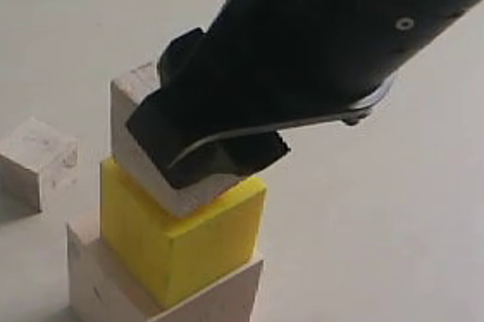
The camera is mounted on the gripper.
What's the tiny pale wood cube seen at (35, 161)'s width, in cm? Roughly is fine. Don't use digits. Answer: six centimetres
